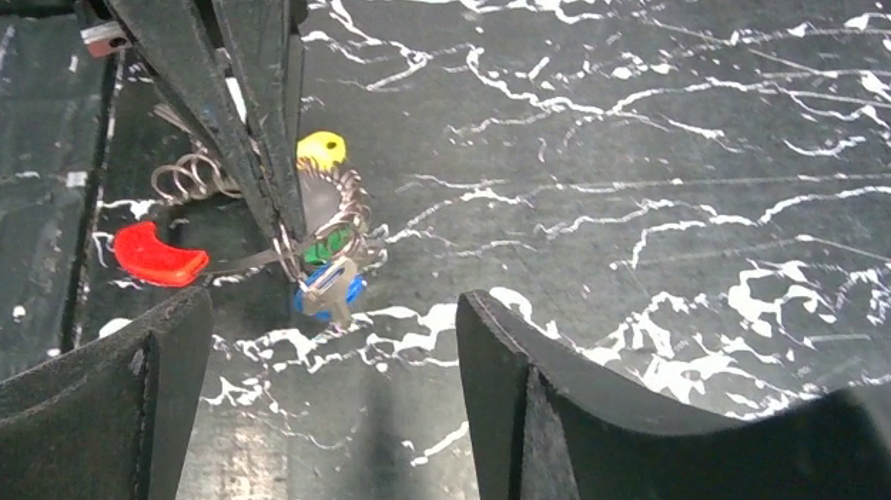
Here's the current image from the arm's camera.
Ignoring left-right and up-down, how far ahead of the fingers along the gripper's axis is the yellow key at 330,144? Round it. The axial distance from the jaws to the yellow key at 330,144 is 0.16 meters.
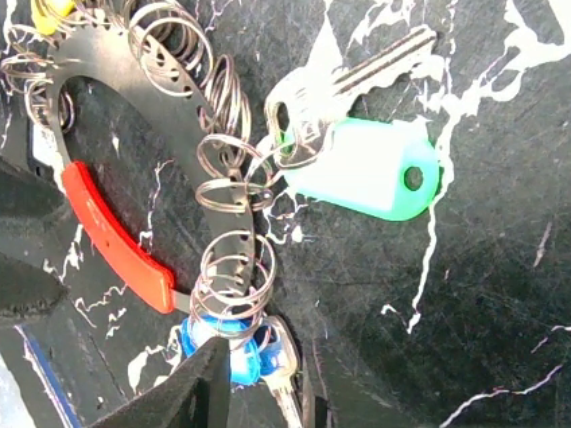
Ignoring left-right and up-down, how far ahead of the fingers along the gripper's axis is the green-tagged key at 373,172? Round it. The axial distance from the jaws to the green-tagged key at 373,172 is 0.03 meters.
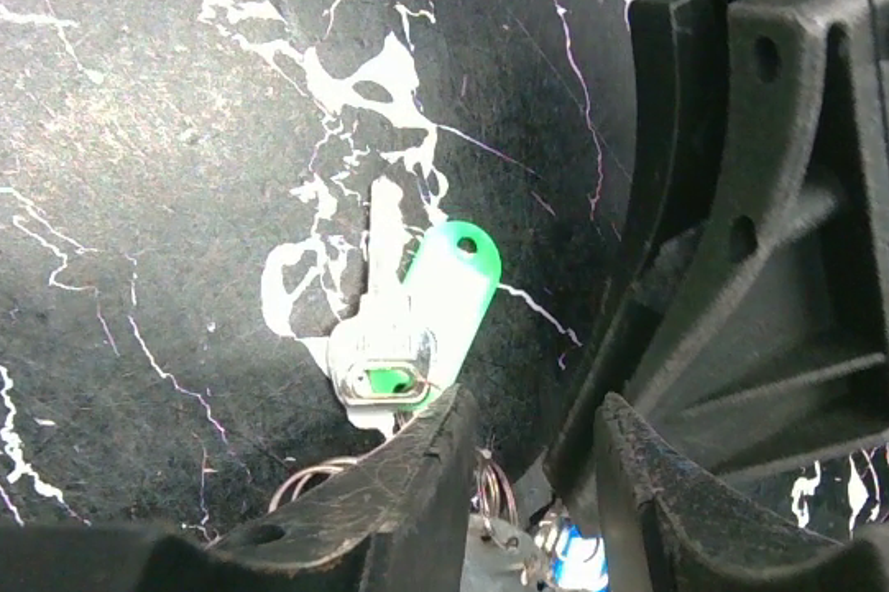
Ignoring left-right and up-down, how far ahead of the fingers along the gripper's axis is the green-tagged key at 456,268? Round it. The axial distance from the jaws to the green-tagged key at 456,268 is 0.04 meters.
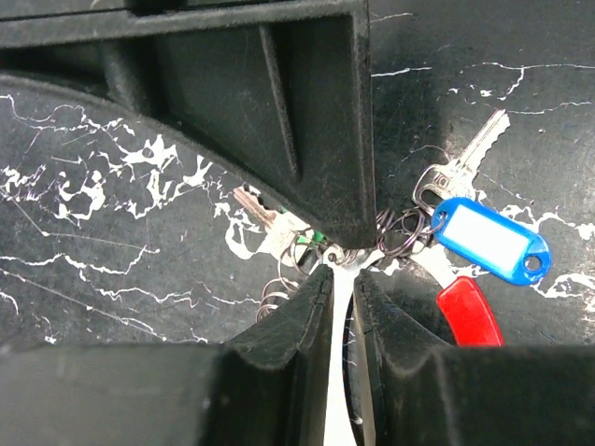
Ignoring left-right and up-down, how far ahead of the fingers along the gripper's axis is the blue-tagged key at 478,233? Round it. The axial distance from the jaws to the blue-tagged key at 478,233 is 0.02 meters.
